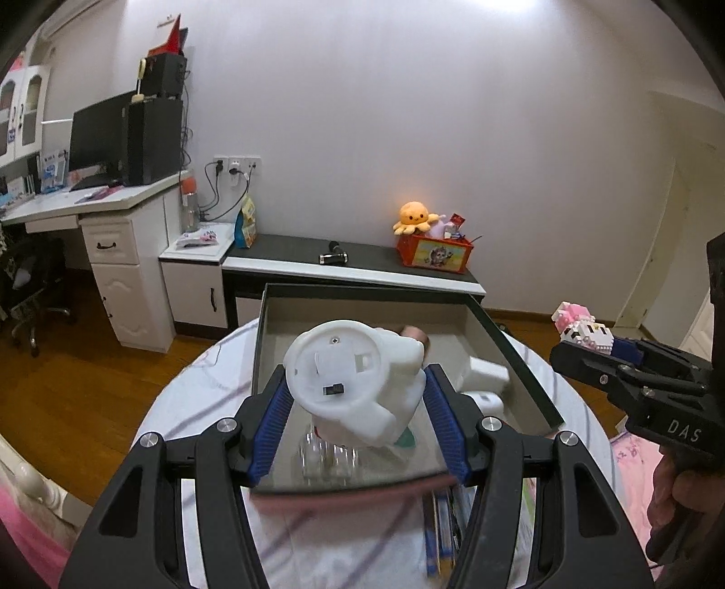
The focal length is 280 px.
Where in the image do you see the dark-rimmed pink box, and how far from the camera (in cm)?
(512, 358), 28.7 cm

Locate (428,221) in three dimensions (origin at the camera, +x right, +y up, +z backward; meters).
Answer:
(0.335, 0.352, -1.224)

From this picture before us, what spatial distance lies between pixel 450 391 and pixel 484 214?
5.154 ft

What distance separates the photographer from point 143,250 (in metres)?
0.843

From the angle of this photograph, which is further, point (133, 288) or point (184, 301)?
point (184, 301)

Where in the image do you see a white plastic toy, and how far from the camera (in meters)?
(354, 376), 0.096 meters

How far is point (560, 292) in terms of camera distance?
1769mm

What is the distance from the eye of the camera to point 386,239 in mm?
1452

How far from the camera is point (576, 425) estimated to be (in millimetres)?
256

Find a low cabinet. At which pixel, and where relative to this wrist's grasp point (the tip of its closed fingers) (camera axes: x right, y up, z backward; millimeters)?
(354, 267), offset (-6, 163, -1064)

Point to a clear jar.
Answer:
(329, 458)

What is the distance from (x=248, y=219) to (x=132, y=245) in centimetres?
53.8

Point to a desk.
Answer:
(91,204)

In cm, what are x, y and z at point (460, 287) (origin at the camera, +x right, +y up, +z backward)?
(47.6, 4.5, -121.2)

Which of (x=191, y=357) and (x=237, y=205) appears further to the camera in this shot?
(x=237, y=205)

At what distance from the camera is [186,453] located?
0.064m

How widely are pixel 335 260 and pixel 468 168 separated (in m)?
0.853

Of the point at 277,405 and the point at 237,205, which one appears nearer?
the point at 277,405

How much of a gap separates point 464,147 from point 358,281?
89.1 centimetres

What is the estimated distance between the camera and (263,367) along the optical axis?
0.264 metres

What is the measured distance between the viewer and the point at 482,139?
1.174m

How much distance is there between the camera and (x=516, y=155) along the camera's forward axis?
1216mm
